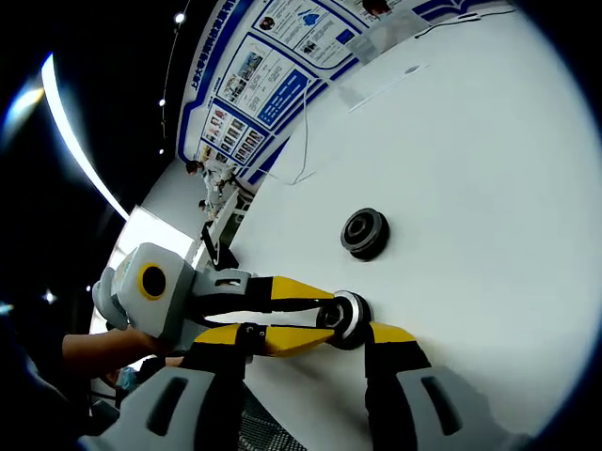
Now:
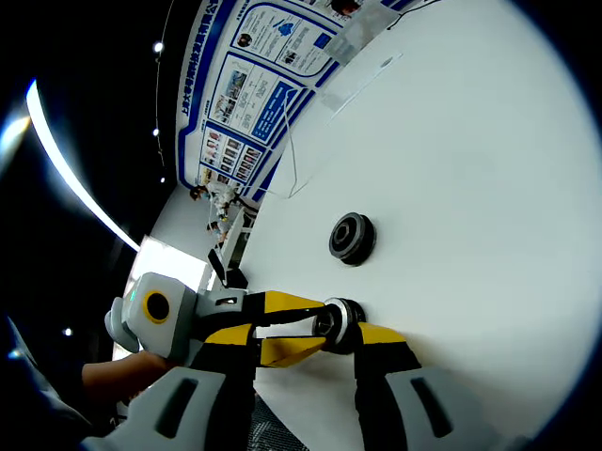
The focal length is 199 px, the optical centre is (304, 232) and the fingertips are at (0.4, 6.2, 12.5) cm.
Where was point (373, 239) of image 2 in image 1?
[387, 237]
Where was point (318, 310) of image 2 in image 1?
[327, 301]
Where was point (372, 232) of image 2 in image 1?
[387, 230]
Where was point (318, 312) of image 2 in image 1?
[326, 303]
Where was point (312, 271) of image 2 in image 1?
[318, 260]
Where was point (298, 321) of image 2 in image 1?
[301, 311]
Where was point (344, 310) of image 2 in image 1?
[355, 305]
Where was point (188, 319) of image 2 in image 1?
[183, 298]
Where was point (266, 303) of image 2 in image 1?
[273, 289]
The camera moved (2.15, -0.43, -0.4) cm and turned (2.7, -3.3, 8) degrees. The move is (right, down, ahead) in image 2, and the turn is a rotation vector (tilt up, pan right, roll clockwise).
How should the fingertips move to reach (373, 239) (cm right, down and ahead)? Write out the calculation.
Same point in image 1: (387, 237)
Lens distortion: too large to triangulate
Depth ≈ 15.5 cm
Right of the camera ≈ 5.6 cm
Down from the camera ≈ 0.5 cm
From the fingertips = (right, down, depth) - fingertips = (5.6, 0.5, 15.5) - (0.4, 6.2, 12.5) = (5.2, -5.7, 3.0) cm
Between the fingers? no
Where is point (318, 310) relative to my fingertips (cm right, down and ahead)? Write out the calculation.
Same point in image 1: (327, 301)
Lens distortion: small
With the camera's turn undone = (327, 301) rotated by (-2.7, 3.3, -8) degrees = (350, 308)
Shift in x = 350 - 318 = 32 px
Pixels from centre = 350 - 304 = 46 px
Depth = (focal length × move right - pixels from centre × move ahead) / shift = (199 × 2.15 - 46 × (-0.4)) / 32 = (427.85 - (-18.4)) / 32 = 446.25 / 32 = 13.9 cm
Right of the camera ≈ 1.0 cm
Down from the camera ≈ 5.7 cm
From the fingertips = (right, down, depth) - fingertips = (1.0, 5.7, 13.9) - (0.4, 6.2, 12.5) = (0.6, -0.5, 1.4) cm
Between the fingers? maybe
